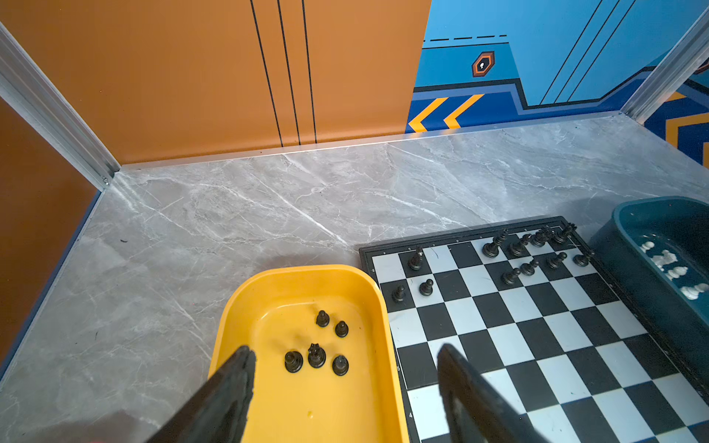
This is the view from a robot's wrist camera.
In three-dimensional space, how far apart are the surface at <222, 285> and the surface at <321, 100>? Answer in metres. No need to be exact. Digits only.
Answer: 0.35
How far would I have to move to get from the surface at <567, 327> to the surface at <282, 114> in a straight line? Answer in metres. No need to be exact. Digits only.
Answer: 0.52
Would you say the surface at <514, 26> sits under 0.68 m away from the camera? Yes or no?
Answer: yes
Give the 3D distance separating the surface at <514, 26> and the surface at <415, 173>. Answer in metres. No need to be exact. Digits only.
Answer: 0.30
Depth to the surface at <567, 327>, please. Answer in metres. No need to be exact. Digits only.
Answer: 0.28
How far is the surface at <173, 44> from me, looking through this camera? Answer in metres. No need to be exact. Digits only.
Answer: 0.37
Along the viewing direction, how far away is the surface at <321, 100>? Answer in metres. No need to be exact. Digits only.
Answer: 0.48
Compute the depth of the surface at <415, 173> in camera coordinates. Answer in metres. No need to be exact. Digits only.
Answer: 0.46
